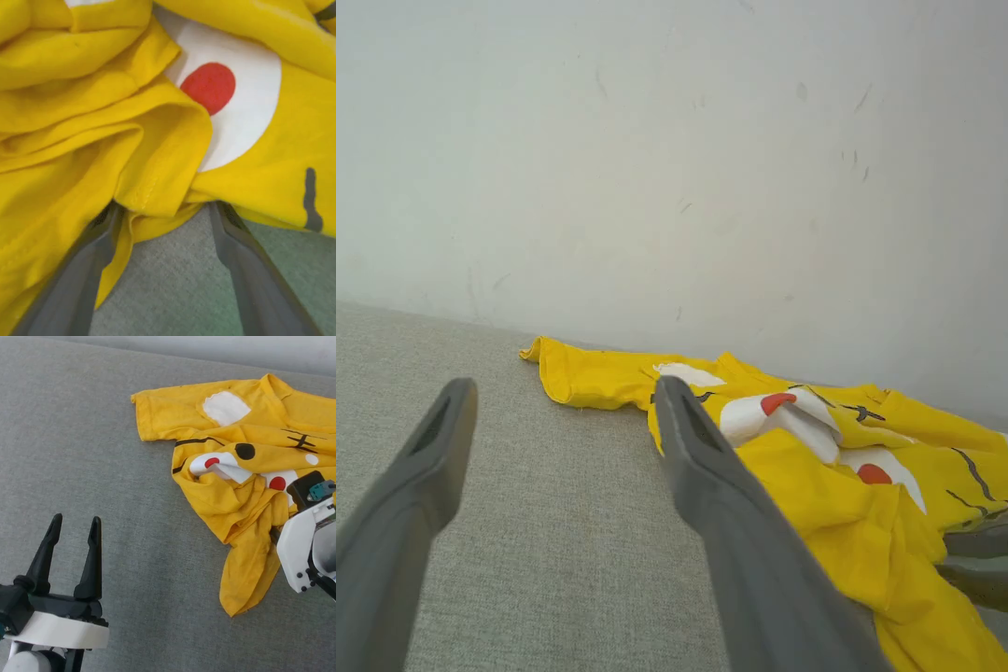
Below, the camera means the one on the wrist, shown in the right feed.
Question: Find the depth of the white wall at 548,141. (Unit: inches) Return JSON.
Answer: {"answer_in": 18.9}

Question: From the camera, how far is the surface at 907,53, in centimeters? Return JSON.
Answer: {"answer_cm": 49.1}

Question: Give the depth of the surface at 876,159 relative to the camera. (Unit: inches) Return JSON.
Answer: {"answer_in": 21.1}

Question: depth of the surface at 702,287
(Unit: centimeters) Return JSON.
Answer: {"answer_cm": 58.7}

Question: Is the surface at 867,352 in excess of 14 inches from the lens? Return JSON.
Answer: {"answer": true}

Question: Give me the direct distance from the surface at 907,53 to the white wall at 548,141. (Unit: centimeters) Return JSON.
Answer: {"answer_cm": 37.1}

